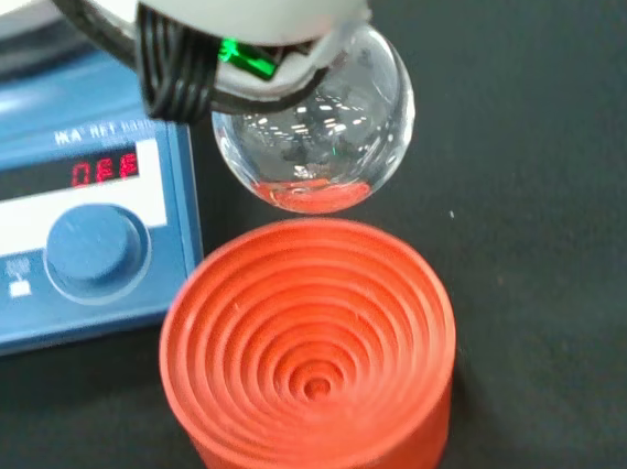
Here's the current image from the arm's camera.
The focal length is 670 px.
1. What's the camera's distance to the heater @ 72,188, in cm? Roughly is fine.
approx. 28 cm
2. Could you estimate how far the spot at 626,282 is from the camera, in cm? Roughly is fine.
approx. 28 cm
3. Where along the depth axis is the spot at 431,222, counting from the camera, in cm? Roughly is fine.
approx. 31 cm
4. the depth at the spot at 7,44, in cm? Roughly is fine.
approx. 31 cm
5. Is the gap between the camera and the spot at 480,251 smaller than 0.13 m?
nope
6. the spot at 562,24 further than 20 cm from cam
yep
